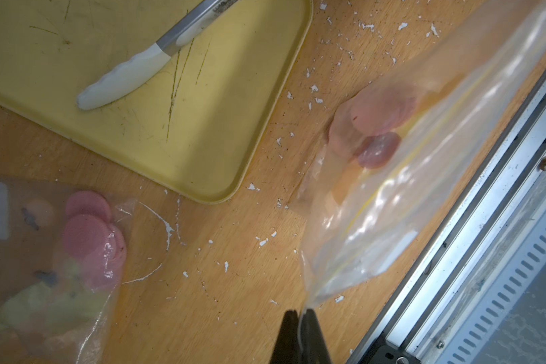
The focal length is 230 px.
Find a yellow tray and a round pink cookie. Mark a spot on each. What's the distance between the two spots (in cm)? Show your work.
Yellow tray: at (45, 39), depth ≈ 20.5 cm
Round pink cookie: at (85, 201), depth ≈ 22.8 cm
Offset across the image ≈ 14.0 cm
Depth offset = 22.8 − 20.5 = 2.3 cm
Straight-line distance = √(offset across the image² + depth offset²) = √(14.0² + 2.3²) = 14.2 cm
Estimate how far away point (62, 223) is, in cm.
23.0
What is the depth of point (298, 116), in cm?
23.1
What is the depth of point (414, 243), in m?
0.263
